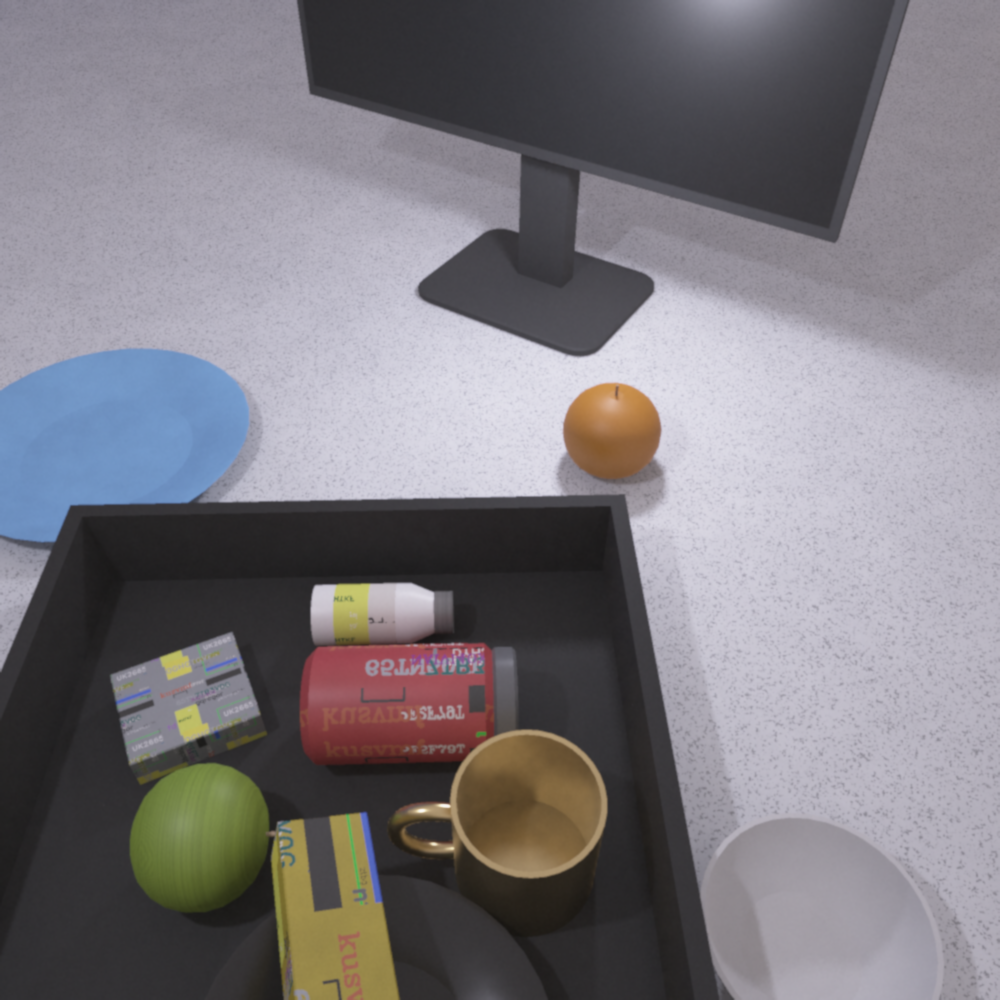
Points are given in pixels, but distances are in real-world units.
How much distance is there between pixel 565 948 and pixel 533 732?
122 mm

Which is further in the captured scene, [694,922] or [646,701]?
[646,701]

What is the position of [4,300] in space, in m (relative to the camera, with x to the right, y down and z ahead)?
(-0.530, -0.213, 0.970)

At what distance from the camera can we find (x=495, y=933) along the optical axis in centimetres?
48.0

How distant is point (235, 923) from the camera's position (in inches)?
20.35

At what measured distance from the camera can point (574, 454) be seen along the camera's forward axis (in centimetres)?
75.3

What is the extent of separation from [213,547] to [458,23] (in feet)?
1.755

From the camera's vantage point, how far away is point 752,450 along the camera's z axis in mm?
809

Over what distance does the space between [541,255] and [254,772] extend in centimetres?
61.3

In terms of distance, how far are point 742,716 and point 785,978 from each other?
0.547ft

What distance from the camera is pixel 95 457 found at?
2.593 feet

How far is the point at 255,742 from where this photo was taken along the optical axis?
0.598 m

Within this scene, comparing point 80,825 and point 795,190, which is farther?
point 795,190

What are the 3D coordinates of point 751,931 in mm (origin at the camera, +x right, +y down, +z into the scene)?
(143, 245, 515)

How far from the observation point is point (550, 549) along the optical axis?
0.685 meters

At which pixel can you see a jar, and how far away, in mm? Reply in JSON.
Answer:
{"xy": [406, 702], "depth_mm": 542}

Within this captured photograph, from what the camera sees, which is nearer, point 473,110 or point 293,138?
point 473,110

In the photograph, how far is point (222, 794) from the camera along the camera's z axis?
49.4 cm

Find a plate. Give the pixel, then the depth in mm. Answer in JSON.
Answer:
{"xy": [114, 435], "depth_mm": 811}
